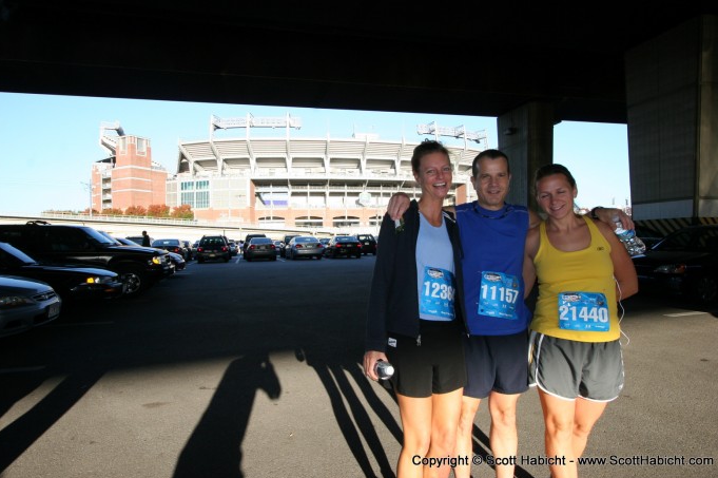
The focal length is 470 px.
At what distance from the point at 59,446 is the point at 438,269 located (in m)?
3.17

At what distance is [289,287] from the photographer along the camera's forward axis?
13485mm

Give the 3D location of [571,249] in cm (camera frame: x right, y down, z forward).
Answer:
(115, 6, 252)

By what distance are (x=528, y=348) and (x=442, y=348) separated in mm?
614

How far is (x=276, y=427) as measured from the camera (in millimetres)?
3790

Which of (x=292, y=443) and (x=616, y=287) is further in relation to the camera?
(x=292, y=443)

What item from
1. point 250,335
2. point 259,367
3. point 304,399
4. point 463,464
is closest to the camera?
point 463,464

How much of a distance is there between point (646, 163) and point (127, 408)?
729 inches

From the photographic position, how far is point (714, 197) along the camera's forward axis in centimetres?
1550

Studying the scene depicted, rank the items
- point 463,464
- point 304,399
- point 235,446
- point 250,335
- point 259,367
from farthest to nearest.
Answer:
point 250,335 > point 259,367 > point 304,399 > point 235,446 > point 463,464

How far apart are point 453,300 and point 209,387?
339cm

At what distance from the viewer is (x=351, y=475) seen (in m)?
3.00

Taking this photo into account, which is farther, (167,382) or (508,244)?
(167,382)

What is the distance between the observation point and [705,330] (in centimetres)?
702

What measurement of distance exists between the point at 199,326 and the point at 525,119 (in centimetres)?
1786

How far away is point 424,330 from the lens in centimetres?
228

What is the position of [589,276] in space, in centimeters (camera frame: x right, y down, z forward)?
(123, 20, 248)

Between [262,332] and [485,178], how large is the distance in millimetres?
5619

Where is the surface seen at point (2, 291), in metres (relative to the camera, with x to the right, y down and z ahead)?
(-4.83, 0.72, 6.37)

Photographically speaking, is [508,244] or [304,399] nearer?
[508,244]

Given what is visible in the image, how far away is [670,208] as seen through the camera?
53.7ft

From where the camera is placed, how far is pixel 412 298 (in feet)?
7.38

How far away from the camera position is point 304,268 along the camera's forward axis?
20753 millimetres
